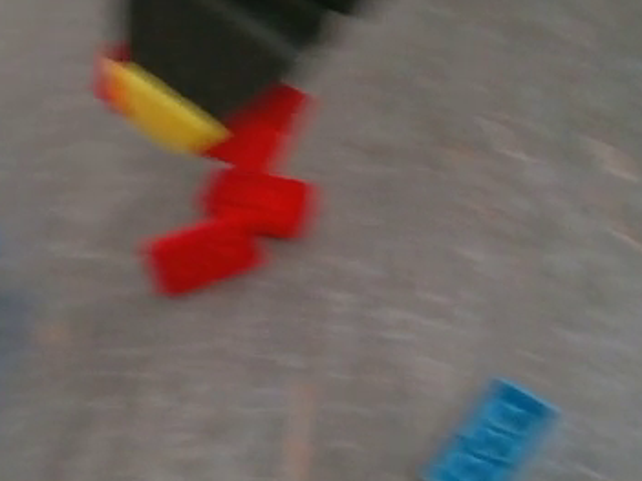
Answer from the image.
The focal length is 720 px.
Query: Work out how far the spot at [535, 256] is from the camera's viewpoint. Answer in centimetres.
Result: 42.0 centimetres
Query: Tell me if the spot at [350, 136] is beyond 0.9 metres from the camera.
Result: no
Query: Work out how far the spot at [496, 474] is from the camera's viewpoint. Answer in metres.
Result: 0.330 metres
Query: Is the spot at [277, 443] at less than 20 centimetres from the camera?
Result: no
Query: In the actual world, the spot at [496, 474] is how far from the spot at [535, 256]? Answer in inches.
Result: 5.4 inches
